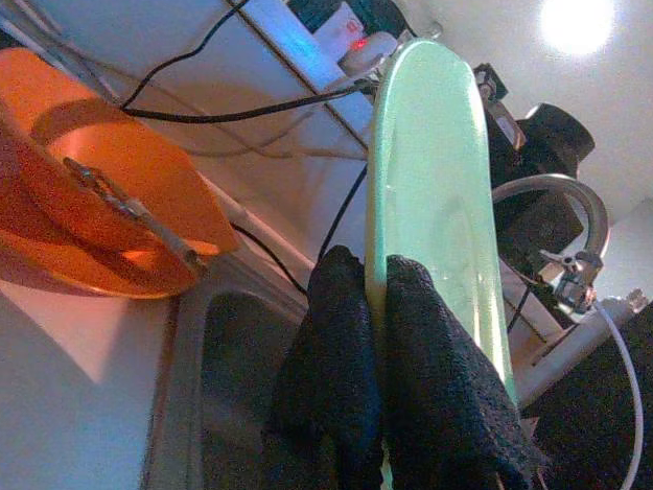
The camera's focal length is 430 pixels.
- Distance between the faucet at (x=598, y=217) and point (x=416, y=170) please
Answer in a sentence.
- The distance of the faucet at (x=598, y=217) from point (x=416, y=170) is about 33.2cm.
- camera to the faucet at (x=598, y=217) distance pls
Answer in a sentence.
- From where the picture was taken, the faucet at (x=598, y=217) is about 41.1cm away.
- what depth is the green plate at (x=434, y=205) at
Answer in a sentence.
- The depth of the green plate at (x=434, y=205) is 18.3cm.
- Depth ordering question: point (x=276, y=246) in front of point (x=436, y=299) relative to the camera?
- No.
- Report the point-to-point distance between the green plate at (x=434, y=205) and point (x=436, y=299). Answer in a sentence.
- Point (x=436, y=299) lies at a distance from the green plate at (x=434, y=205) of about 11.3cm.
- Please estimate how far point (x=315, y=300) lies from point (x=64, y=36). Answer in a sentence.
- Measured point to point, point (x=315, y=300) and point (x=64, y=36) are 45.7cm apart.
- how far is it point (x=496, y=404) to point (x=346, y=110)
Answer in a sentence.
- The 3D distance between point (x=496, y=404) and point (x=346, y=110) comes to 45.4cm.
